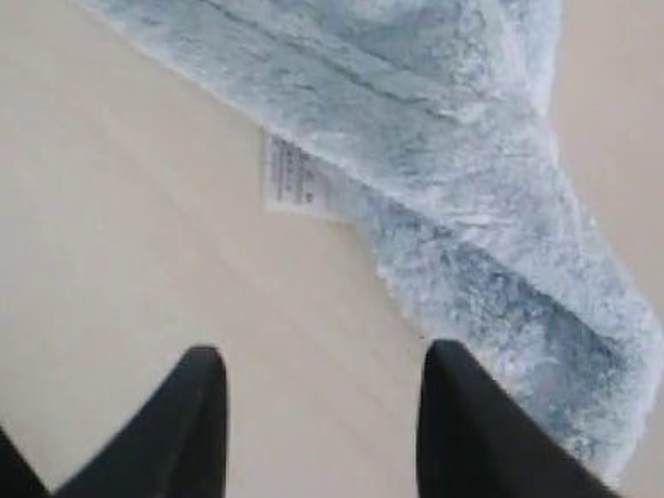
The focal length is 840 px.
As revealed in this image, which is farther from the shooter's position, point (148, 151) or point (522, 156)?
point (148, 151)

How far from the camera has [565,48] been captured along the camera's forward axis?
0.597ft

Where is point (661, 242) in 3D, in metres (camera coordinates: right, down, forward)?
(0.070, -0.002, 0.182)

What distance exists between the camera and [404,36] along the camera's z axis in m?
0.190

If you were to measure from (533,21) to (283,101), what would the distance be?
0.200ft

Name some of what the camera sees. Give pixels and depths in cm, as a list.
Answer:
- towel [466,148]: 18.8 cm
- small white tag [291,171]: 21.0 cm

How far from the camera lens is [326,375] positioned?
0.214 meters

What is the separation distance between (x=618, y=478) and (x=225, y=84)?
129mm

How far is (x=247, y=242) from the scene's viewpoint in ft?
0.713

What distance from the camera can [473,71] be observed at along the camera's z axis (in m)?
0.185

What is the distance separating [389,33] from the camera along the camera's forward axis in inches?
7.54

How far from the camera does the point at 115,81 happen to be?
0.734 feet

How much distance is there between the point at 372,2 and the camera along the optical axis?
0.191 metres

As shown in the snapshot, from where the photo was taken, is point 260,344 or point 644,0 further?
point 260,344

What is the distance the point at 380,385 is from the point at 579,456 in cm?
4.8

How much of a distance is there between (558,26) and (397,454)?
108mm

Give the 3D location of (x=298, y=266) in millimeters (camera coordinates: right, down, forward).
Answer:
(-8, 4, 213)

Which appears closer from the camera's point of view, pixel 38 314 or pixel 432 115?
pixel 432 115
